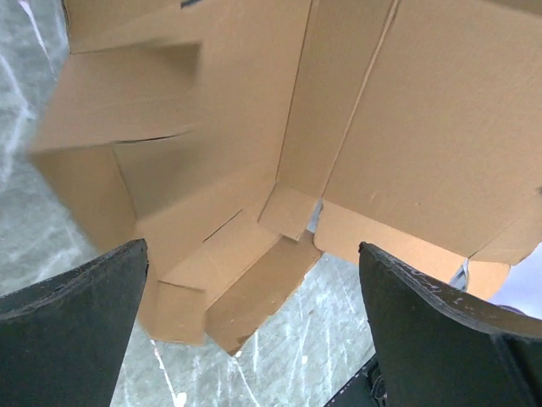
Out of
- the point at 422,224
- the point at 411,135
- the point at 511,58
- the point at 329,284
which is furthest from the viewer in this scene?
the point at 329,284

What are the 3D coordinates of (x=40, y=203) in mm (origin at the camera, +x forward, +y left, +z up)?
(319, 204, 0)

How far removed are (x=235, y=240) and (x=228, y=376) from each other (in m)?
0.154

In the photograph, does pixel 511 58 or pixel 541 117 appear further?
pixel 541 117

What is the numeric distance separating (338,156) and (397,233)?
0.406 feet

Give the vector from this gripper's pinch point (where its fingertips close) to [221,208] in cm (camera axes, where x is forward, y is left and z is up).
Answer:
(19.5, 3.9, 1.4)

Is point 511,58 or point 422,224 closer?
point 511,58

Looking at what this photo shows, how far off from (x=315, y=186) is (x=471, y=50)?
8.07 inches

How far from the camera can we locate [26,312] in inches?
3.01

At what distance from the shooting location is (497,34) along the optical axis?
0.779 ft

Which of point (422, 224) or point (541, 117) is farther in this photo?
point (422, 224)

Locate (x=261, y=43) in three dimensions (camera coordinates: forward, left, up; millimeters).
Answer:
(246, 7, 107)

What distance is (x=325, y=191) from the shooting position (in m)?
0.415

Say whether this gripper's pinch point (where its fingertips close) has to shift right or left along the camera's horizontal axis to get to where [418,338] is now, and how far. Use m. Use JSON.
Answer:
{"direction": "right", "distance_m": 0.045}

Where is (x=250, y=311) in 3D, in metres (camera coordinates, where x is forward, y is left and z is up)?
(0.387, 0.022, -0.115)

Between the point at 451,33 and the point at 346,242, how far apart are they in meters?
0.247

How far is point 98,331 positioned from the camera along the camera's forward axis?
0.106 m

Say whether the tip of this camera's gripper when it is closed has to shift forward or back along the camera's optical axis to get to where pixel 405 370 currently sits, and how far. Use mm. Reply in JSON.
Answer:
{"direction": "back", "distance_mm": 49}

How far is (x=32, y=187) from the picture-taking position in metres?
0.316

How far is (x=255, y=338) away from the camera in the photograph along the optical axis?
438mm

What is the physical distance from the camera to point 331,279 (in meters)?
0.536

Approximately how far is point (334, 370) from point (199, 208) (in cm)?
34.5

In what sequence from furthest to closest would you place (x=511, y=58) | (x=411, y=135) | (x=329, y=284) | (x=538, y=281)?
1. (x=538, y=281)
2. (x=329, y=284)
3. (x=411, y=135)
4. (x=511, y=58)

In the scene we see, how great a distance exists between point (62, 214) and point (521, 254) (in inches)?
18.62

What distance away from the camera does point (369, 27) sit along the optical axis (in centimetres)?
26.4

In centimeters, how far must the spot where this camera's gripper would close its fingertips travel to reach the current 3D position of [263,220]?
28.7

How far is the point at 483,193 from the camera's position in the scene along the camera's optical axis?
0.339 m
